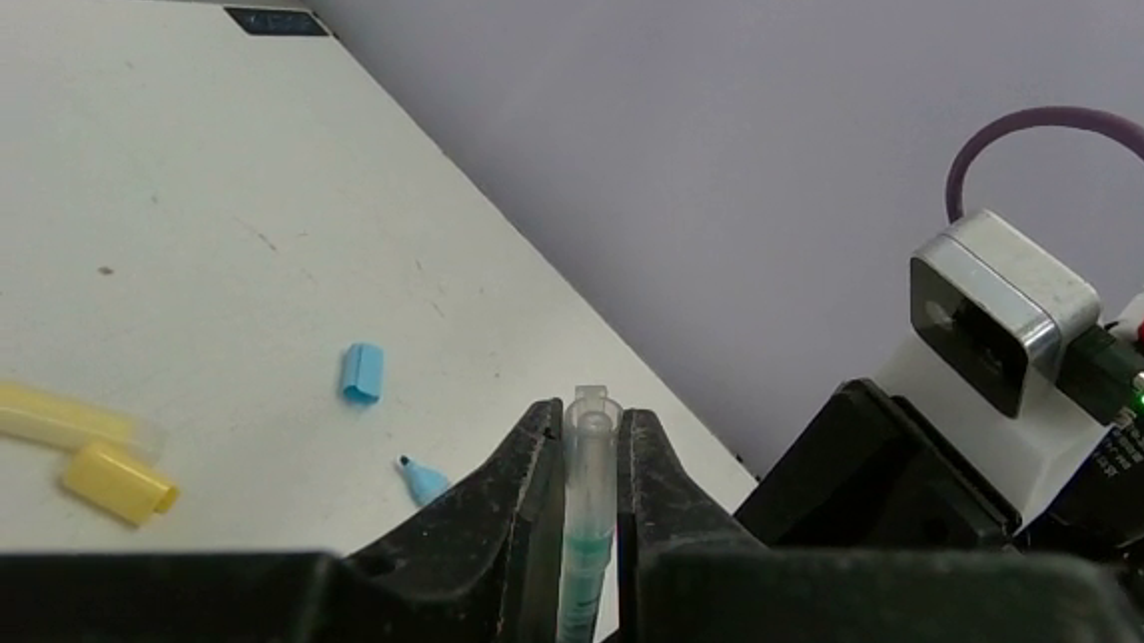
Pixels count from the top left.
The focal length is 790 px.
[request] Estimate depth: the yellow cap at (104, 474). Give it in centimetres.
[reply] 34.3
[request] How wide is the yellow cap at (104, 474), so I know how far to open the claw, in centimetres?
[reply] 2.4
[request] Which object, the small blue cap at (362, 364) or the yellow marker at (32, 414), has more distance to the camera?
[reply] small blue cap
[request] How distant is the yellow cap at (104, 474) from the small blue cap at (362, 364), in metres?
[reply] 0.170
